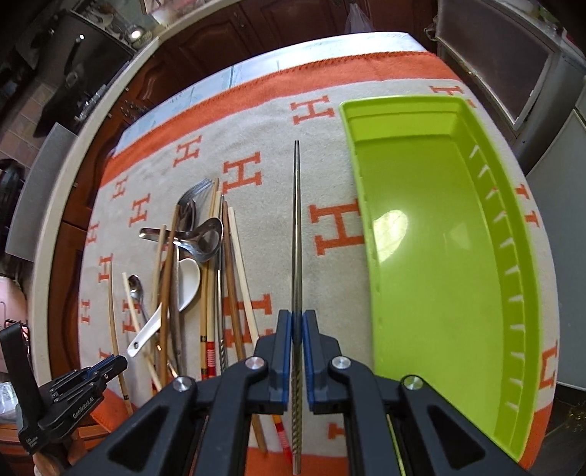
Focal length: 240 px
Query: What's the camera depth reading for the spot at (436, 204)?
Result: 6.5 in
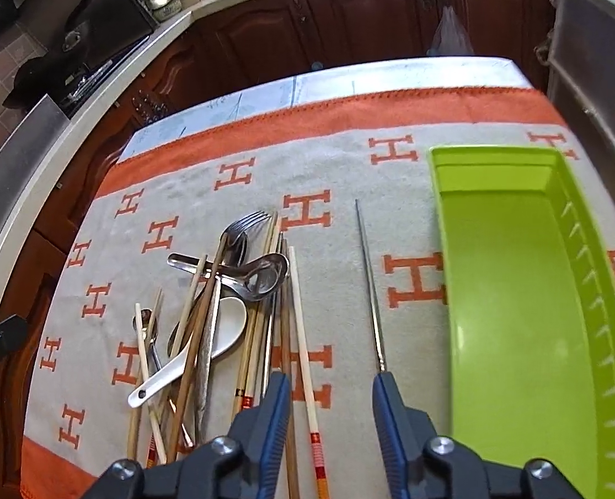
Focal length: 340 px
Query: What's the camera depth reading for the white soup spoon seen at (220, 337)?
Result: 10.0 in
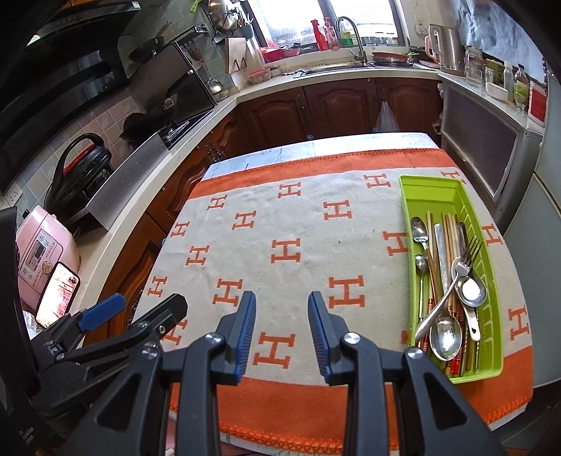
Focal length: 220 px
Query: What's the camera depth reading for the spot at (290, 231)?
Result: 14.0 in
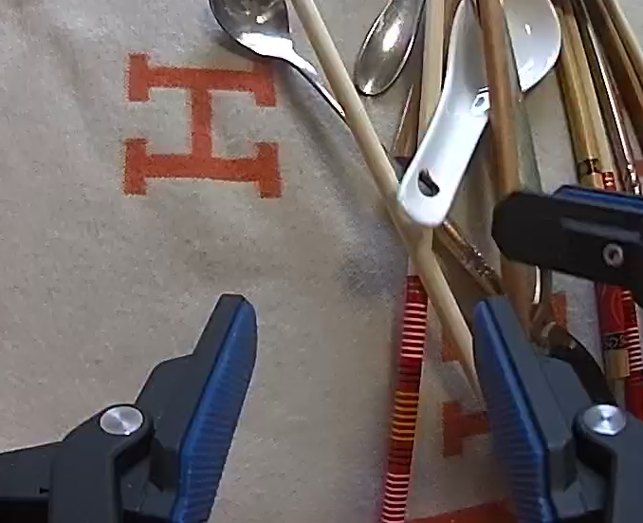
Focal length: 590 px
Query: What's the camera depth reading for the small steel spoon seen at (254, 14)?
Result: 6.6 in
